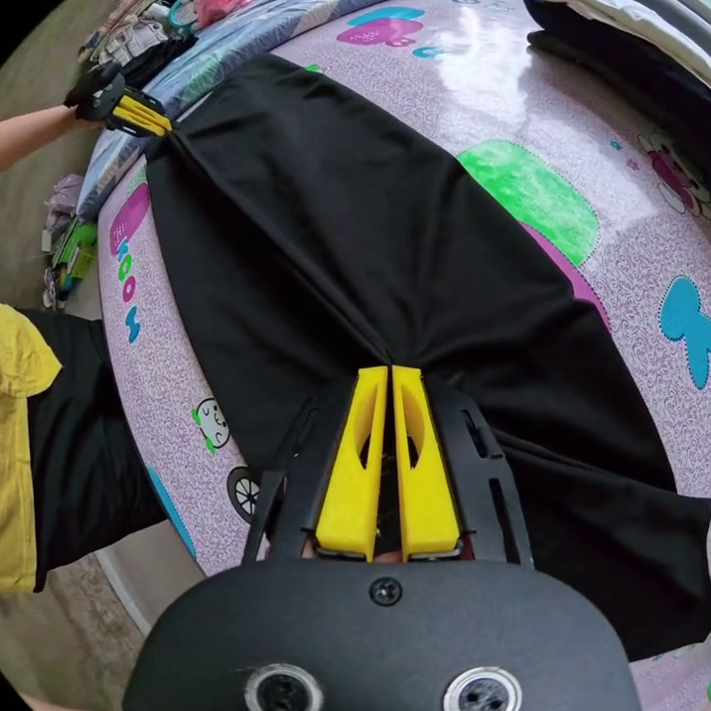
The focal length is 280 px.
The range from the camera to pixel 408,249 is 21cm.
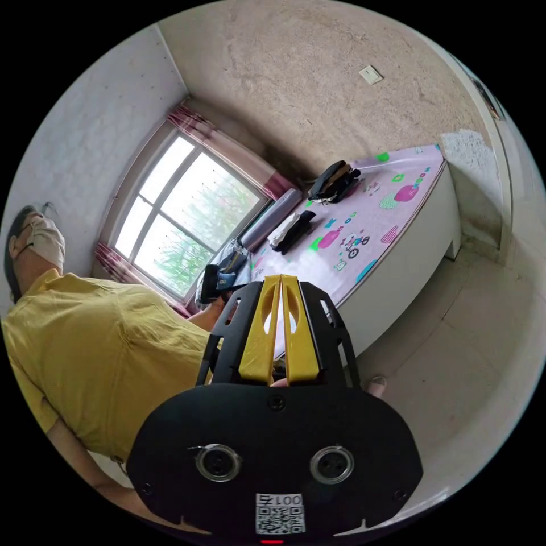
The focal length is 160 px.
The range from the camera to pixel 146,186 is 181cm.
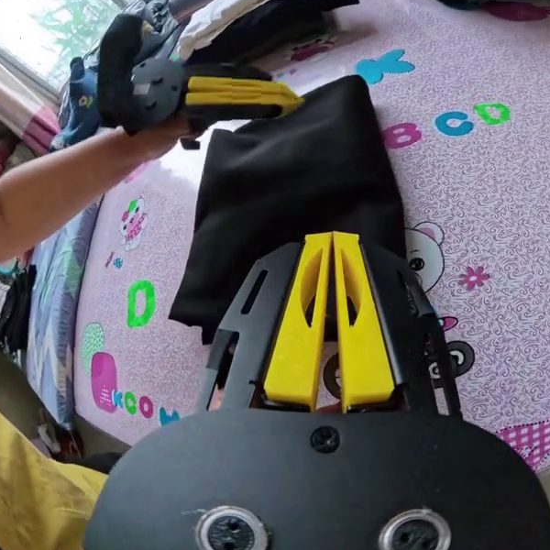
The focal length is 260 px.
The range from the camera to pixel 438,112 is 24cm.
